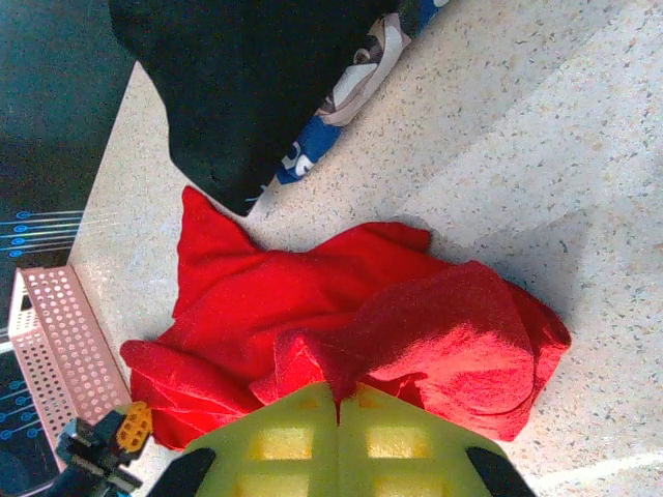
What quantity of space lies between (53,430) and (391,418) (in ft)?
3.177

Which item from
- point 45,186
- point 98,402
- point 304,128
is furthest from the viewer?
point 98,402

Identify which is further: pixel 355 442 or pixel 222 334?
pixel 222 334

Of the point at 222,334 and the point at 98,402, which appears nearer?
the point at 222,334

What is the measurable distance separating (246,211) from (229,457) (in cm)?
31.2

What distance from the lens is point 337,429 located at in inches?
2.72

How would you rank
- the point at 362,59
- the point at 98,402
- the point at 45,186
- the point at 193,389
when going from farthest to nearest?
1. the point at 98,402
2. the point at 45,186
3. the point at 193,389
4. the point at 362,59

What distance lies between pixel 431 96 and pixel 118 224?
515 mm

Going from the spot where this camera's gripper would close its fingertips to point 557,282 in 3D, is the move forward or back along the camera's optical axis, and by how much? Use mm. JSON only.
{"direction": "forward", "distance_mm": 147}

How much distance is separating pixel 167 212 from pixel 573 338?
45.5 cm

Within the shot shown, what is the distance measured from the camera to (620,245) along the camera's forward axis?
217 millimetres

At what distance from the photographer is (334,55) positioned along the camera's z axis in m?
0.244

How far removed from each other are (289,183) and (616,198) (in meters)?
0.246

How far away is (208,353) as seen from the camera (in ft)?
1.409

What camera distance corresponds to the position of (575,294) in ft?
0.770

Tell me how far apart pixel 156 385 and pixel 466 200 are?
39.4cm

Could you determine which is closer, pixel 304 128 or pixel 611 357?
pixel 611 357

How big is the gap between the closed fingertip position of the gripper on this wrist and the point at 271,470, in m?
0.035

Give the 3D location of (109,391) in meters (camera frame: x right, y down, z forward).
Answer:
(-0.373, 0.232, 0.670)

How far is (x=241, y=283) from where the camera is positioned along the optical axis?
38.7cm

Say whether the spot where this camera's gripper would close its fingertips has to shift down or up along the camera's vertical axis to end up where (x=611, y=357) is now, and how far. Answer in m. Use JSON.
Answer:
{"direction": "down", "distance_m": 0.025}

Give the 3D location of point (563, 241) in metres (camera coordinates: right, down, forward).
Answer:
(0.134, -0.006, 0.234)

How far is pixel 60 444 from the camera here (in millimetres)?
481

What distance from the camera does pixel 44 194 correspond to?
23.68 inches

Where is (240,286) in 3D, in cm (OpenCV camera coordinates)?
(-8.8, 3.2, 38.8)

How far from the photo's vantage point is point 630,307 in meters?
0.219

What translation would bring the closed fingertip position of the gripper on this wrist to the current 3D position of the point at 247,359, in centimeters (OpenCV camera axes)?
(-8.4, 6.8, 29.6)
